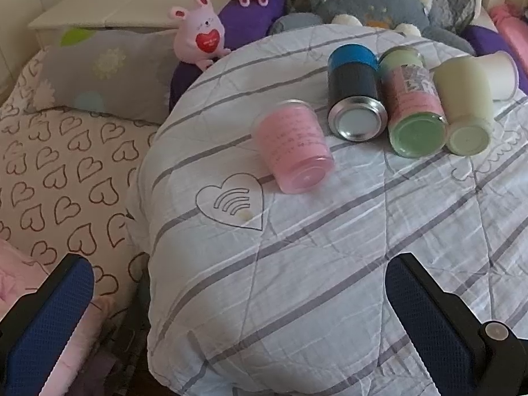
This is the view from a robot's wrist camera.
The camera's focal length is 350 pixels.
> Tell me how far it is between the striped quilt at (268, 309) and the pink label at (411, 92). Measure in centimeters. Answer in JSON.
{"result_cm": 25.7}
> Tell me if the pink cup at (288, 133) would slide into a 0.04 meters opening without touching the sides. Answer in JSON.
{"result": false}
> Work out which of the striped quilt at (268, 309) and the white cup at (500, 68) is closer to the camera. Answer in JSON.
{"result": "striped quilt"}
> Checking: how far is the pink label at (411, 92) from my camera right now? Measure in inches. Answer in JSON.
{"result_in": 13.2}
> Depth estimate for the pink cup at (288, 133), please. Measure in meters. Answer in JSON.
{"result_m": 0.314}
